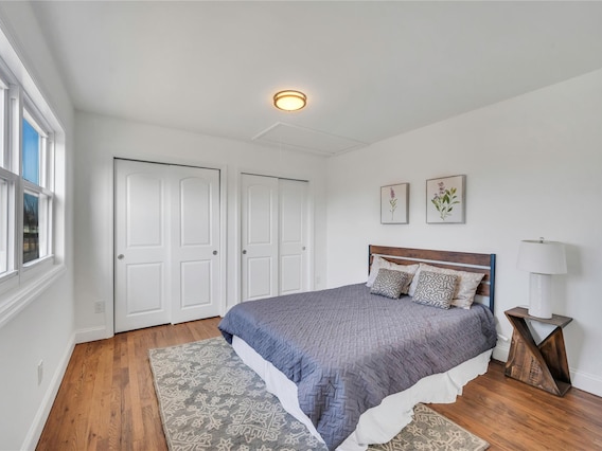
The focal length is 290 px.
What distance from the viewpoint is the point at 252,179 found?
4.17 meters

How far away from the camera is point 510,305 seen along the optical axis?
269cm

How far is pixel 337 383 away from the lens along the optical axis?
5.13ft

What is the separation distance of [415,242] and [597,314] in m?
1.59

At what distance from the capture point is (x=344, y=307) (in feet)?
8.79

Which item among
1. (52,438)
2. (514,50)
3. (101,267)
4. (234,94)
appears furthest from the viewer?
(101,267)

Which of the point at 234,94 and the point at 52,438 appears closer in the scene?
the point at 52,438

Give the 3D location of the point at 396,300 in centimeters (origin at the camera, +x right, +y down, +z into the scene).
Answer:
(96, 75, 295)

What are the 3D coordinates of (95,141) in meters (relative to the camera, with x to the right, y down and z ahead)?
(-2.20, -0.90, 3.08)

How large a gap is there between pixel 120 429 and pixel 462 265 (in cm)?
316

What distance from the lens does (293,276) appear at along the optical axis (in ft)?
15.2

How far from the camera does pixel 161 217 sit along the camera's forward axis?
11.5 ft

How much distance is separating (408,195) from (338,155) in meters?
1.49

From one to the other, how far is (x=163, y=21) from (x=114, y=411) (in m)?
2.50

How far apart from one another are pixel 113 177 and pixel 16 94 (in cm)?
174

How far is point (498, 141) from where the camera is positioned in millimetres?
2772

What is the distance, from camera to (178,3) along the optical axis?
156 centimetres

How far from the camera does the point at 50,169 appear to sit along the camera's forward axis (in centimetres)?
246

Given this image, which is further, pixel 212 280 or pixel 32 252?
pixel 212 280

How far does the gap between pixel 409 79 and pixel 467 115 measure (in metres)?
1.05

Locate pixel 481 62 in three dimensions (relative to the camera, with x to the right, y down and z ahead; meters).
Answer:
(1.29, -1.17, 2.11)

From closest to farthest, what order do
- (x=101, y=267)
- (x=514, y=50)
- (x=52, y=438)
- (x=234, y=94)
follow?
(x=52, y=438) → (x=514, y=50) → (x=234, y=94) → (x=101, y=267)

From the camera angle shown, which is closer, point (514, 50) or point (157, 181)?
point (514, 50)
